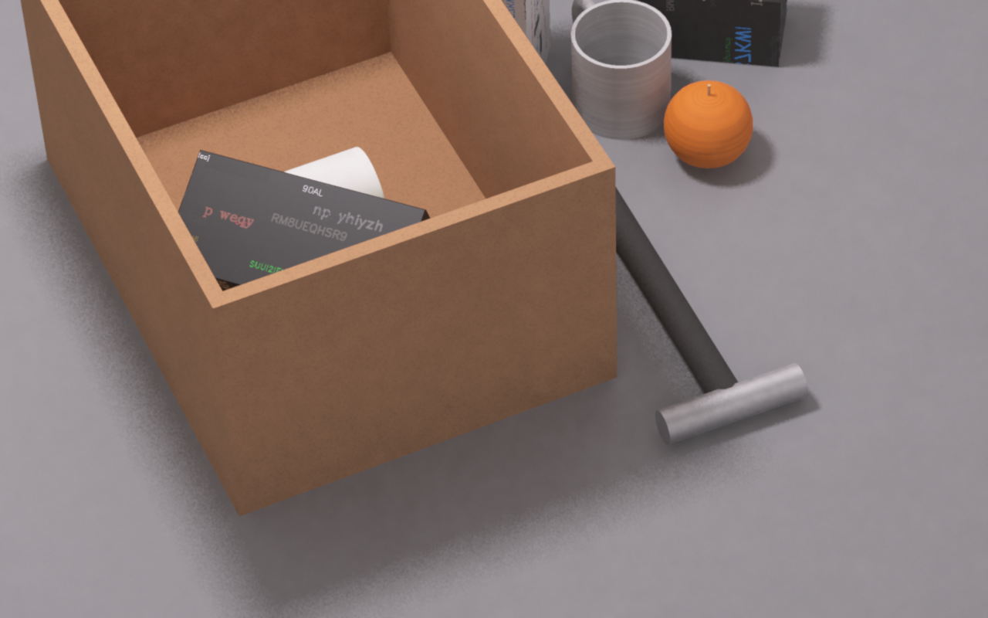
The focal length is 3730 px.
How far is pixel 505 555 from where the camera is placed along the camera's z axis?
2634 mm

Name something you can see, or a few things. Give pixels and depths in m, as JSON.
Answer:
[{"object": "hammer", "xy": [698, 348], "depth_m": 2.727}]

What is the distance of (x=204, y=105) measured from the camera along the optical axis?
2.931 m

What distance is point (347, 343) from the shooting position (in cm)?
258.7

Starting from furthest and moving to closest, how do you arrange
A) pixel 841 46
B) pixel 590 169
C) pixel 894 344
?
pixel 841 46 > pixel 894 344 > pixel 590 169

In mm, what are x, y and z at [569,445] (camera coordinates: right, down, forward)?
(54, 99, 2701)

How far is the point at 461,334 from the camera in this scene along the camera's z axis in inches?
103.66

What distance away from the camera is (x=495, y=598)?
2.608m

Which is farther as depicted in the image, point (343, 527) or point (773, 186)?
point (773, 186)

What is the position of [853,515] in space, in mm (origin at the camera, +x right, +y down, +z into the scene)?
(255, 147, 2649)

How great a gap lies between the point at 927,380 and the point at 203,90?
0.618 metres

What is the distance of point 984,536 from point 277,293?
1.748 feet

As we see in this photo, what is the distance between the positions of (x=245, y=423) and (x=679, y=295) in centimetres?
36.4

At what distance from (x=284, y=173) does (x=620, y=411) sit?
0.300 metres

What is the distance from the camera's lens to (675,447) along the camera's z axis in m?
2.696

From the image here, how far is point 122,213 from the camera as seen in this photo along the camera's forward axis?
2.694 m

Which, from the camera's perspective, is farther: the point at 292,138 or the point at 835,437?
the point at 292,138

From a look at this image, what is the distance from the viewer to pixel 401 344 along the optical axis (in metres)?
2.612
